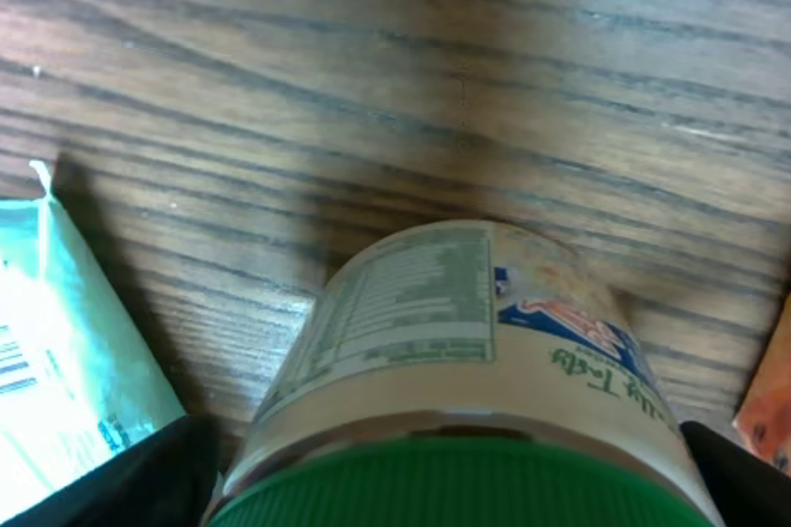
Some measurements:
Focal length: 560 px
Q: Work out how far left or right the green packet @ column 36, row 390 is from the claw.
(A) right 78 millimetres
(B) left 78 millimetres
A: B
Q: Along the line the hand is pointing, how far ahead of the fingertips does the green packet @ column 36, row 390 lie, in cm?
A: 1.2 centimetres
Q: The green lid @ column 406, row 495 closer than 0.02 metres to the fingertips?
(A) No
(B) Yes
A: A
